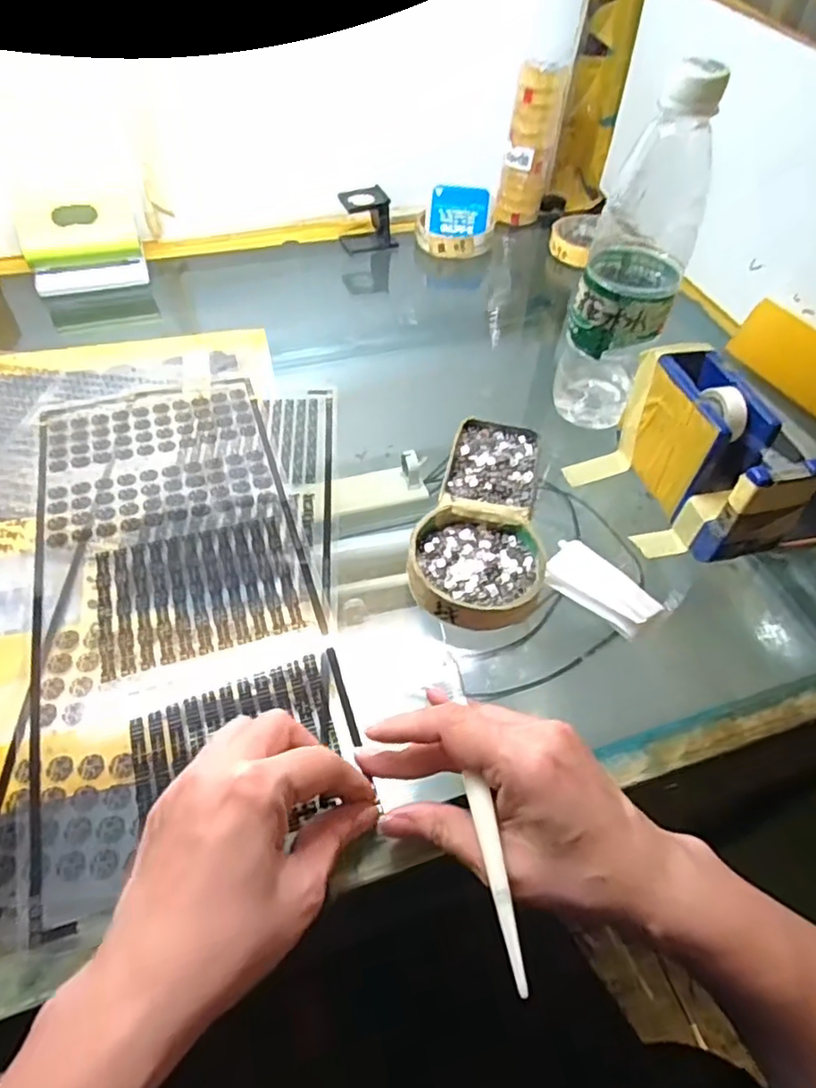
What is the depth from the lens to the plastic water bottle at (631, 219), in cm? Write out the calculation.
Edge pixels: (709, 59), (579, 426)
Real span parallel to the image plane ≈ 26.0 cm
Apparent span = √((709 - 579)² + (426 - 59)²) = 389 px
Focal length ≈ 630 px
Depth = focal length · real span / apparent span = 630 · 26.0 / 389 = 42.1 cm
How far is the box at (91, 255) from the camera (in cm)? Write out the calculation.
Edge pixels: (22, 254), (141, 240)
Real span parallel to the image plane ≈ 11.0 cm
Apparent span = √((141 - 22)² + (254 - 240)²) = 120 px
Depth = focal length · real span / apparent span = 630 · 11.0 / 120 = 57.8 cm
